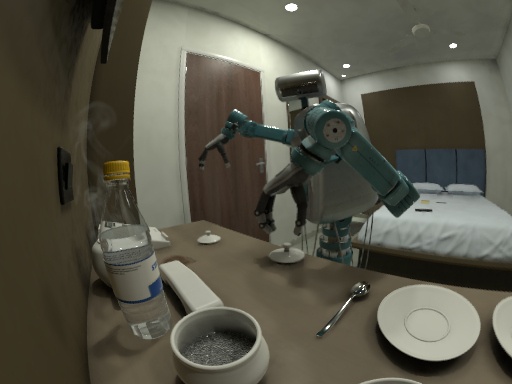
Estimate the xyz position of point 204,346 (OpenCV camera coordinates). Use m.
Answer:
(-0.053, 0.158, 0.159)

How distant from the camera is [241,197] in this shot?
1892 mm

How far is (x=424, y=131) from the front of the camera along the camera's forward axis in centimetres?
230.8

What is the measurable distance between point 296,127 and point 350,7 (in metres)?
1.977

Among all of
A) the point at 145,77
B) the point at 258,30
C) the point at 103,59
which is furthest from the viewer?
the point at 258,30

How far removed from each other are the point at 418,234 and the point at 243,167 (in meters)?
1.617

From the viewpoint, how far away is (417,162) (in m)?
2.455

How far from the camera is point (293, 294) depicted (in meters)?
0.286

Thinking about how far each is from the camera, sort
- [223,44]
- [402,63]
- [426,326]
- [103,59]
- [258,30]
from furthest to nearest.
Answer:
[402,63]
[258,30]
[223,44]
[103,59]
[426,326]

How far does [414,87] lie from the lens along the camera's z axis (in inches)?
89.09

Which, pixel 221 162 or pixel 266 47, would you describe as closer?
pixel 221 162

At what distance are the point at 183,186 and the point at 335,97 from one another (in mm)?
3043

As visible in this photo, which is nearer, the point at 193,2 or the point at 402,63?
the point at 193,2

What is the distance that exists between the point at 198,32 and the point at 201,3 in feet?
1.198

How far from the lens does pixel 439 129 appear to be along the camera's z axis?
82.59 inches

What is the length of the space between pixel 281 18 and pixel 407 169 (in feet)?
9.346

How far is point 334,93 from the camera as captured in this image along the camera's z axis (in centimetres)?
310.5

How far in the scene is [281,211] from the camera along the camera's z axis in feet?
7.431

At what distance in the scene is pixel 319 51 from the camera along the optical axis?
235.4 centimetres

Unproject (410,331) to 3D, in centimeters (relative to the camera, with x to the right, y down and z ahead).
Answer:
(18.0, 16.2, 14.4)

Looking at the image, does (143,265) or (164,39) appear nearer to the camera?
(143,265)

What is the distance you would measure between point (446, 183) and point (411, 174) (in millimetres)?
637

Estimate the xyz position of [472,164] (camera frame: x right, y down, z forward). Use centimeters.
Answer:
(320.9, -40.8, 171.0)
